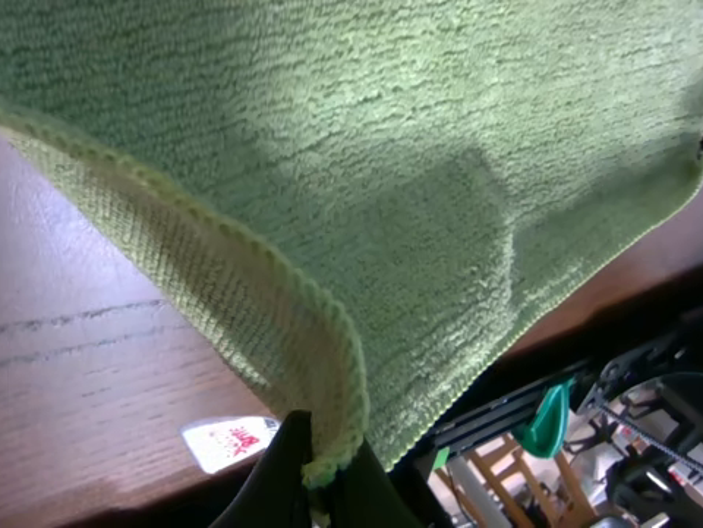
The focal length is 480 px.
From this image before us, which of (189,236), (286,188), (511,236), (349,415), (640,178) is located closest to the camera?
(349,415)

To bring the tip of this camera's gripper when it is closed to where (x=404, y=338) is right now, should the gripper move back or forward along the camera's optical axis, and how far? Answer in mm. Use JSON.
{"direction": "forward", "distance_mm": 66}

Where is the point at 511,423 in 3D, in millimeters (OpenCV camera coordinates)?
(106, 106, 325)

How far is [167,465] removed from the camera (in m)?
0.209

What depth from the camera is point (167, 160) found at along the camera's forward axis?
0.112 metres

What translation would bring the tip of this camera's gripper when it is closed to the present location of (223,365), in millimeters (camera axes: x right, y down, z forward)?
(-43, 7, 92)

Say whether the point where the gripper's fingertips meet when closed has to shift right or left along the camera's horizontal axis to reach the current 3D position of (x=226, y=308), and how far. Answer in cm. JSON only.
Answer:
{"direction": "left", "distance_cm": 2.2}

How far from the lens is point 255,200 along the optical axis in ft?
0.416

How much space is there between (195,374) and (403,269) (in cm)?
9.1

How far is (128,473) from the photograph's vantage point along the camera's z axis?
198 millimetres

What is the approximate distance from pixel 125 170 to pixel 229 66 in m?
0.035

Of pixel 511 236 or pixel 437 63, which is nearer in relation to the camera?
pixel 437 63

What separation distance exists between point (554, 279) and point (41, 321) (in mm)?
192

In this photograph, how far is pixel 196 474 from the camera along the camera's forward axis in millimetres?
223

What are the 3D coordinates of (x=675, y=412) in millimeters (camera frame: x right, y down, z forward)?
(236, 109, 363)

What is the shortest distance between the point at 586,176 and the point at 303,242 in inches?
5.29

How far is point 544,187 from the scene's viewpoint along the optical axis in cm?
19.3

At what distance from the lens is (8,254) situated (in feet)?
0.386

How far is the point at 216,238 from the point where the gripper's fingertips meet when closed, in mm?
47

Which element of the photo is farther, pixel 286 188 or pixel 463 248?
pixel 463 248

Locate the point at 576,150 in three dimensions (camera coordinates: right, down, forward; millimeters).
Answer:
(88, -45, 194)

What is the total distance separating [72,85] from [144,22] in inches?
0.81

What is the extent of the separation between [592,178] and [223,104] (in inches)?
6.45

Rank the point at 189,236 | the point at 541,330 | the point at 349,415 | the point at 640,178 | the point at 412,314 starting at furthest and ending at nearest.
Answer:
1. the point at 541,330
2. the point at 640,178
3. the point at 412,314
4. the point at 189,236
5. the point at 349,415

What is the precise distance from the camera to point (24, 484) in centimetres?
17.1

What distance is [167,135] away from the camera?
0.361 feet

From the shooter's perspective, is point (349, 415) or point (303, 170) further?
point (303, 170)
